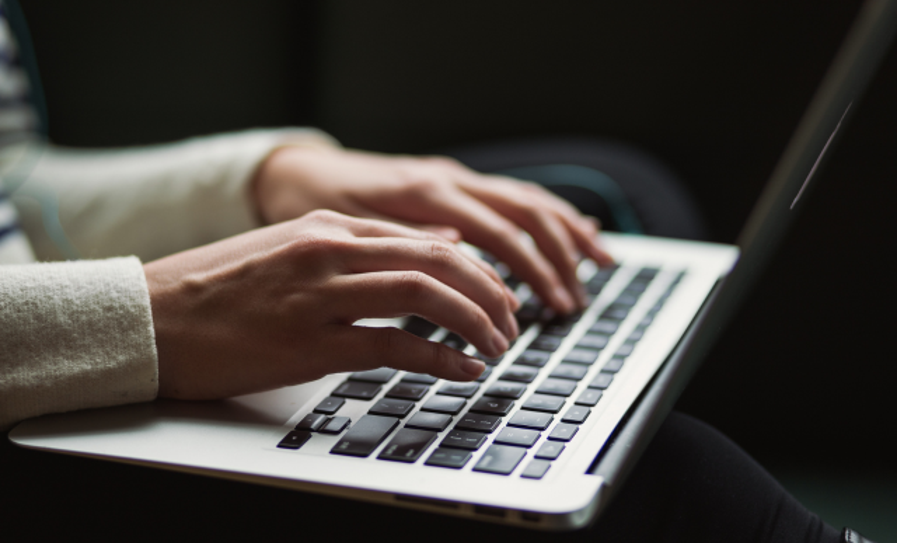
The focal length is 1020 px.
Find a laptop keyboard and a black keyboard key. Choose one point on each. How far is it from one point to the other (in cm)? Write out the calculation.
Laptop keyboard: at (491, 397), depth: about 48.3 cm
Black keyboard key: at (365, 435), depth: about 44.9 cm
Gap in the image plane: about 5.8 cm
Depth gap = 48.3 - 44.9 = 3.4 cm
Total distance = sqrt(gap in the image plane^2 + depth gap^2) = sqrt(5.8^2 + 3.4^2) = 6.7 cm
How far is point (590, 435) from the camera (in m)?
0.444
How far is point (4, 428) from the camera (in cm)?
46.7
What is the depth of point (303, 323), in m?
0.469
